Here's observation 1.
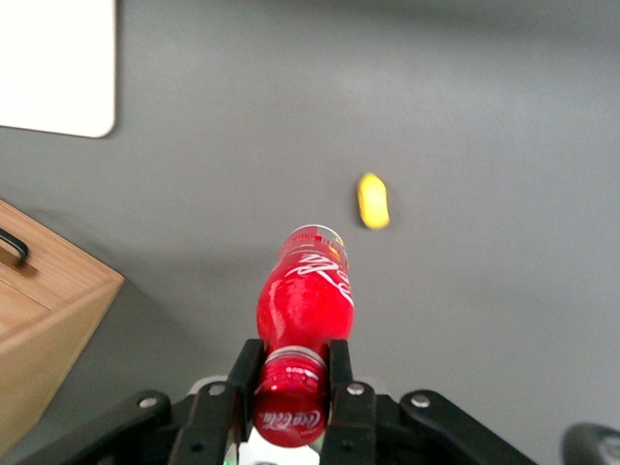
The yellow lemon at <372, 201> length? Around 3.7in.
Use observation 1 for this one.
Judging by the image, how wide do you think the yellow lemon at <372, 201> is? Around 2.0in.
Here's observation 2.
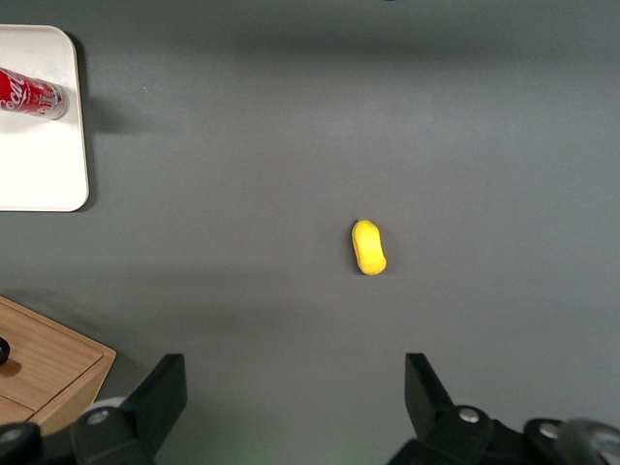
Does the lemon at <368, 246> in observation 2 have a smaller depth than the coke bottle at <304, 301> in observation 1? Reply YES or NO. NO.
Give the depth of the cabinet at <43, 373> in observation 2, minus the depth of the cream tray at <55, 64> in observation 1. -3.1in.
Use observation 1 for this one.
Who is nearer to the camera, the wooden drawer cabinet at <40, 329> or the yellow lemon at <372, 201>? The wooden drawer cabinet.
